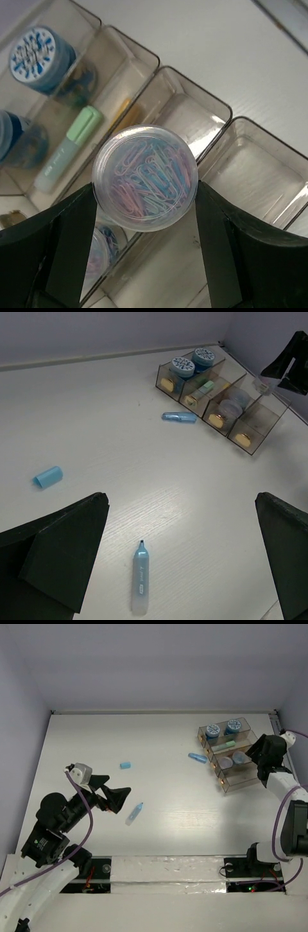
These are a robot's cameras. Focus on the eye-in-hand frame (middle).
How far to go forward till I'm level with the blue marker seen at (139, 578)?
2.6 cm
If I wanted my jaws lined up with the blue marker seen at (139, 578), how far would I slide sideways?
Left 7.0 cm
